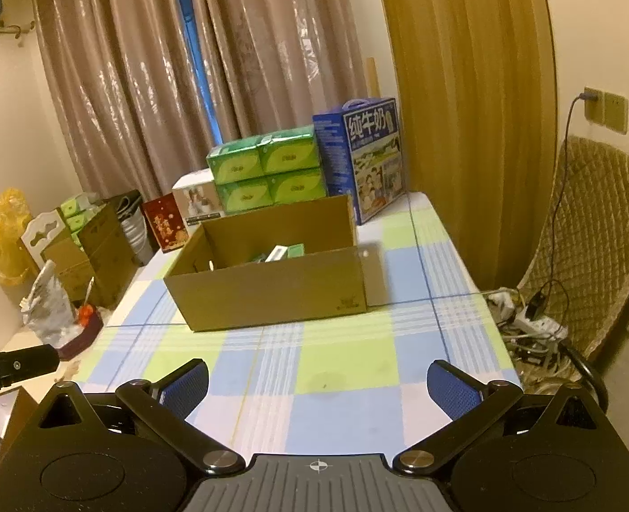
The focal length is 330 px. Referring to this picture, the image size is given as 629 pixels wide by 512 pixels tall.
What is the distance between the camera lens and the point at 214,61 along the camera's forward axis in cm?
141.1

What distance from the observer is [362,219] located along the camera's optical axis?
810mm

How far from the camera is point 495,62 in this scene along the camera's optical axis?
698 millimetres

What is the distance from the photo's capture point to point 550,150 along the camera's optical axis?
2.652 feet

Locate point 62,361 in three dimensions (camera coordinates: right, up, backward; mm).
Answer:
(-1007, -396, -1005)

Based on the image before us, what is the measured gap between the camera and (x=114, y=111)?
1531mm

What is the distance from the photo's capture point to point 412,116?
807 millimetres

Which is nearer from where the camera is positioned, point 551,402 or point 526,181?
point 551,402

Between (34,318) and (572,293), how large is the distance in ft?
6.100

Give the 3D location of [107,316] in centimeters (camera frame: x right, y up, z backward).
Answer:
(-87.1, -23.8, -119.8)

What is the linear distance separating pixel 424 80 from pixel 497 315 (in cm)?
68.5

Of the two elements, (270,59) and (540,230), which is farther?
(270,59)

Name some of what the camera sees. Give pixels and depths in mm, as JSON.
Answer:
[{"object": "checked tablecloth", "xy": [342, 366], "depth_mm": 466}, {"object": "open cardboard box", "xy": [270, 286], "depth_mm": 528}, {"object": "blue milk carton", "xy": [364, 155], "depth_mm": 757}, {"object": "padded chair", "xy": [597, 250], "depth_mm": 594}]

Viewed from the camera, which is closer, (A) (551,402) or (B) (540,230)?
(A) (551,402)

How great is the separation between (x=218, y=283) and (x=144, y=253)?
4.822 feet

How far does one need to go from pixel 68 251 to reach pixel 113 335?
0.827 metres

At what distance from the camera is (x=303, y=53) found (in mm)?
1406

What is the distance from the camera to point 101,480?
0.040 metres
